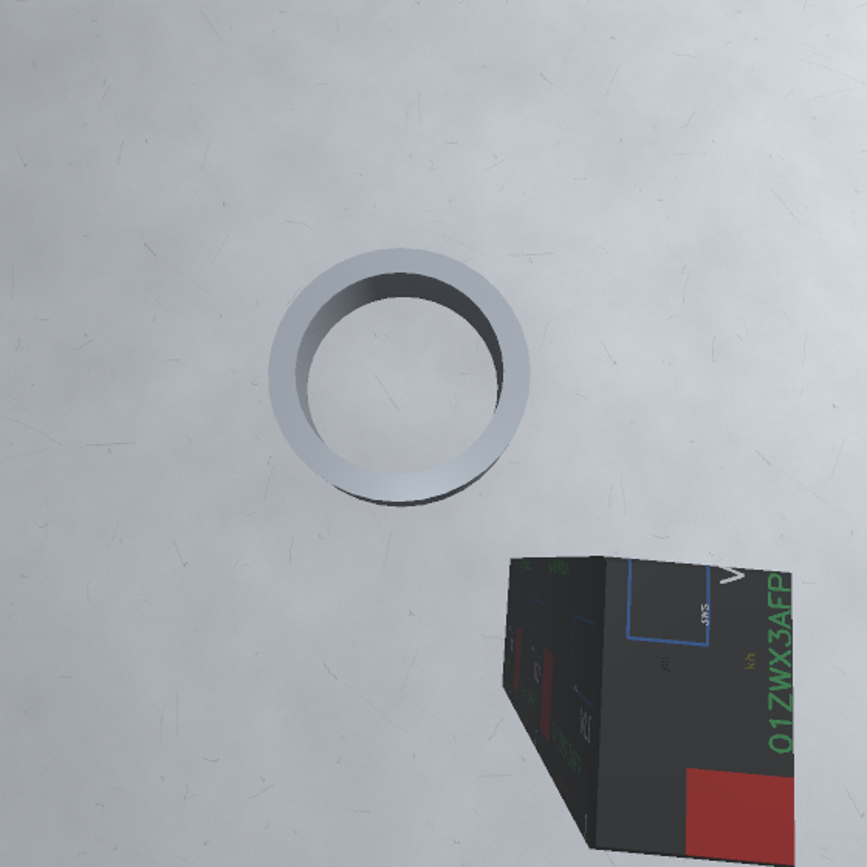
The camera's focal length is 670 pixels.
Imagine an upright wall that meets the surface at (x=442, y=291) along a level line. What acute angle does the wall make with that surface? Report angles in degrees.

0 degrees.

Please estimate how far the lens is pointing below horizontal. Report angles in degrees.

79 degrees.

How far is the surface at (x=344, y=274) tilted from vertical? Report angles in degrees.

90 degrees.

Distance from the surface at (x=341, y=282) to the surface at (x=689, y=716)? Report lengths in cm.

19.0 cm.

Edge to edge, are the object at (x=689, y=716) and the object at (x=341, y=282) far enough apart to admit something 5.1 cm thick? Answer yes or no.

No.

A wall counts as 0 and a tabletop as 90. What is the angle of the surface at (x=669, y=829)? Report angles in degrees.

90 degrees.

